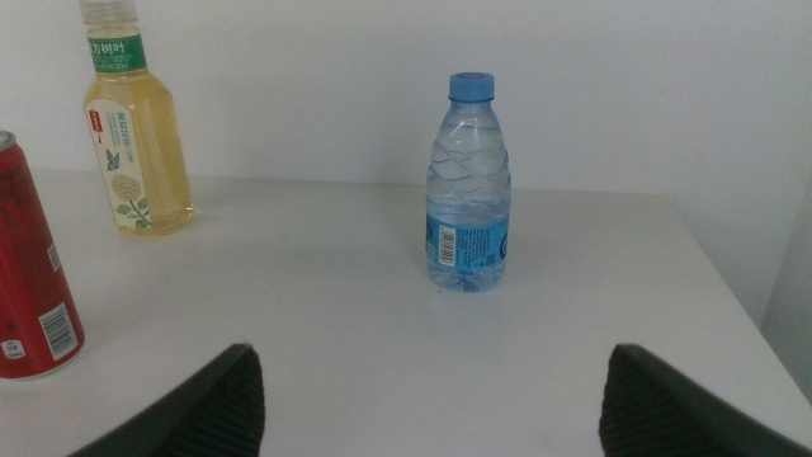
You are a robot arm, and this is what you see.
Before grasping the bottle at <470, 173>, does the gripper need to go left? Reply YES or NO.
NO.
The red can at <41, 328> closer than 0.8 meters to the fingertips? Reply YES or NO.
YES.
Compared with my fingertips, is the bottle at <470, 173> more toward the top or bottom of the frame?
Top.
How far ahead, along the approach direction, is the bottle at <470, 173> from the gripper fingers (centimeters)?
About 29.7 centimeters.
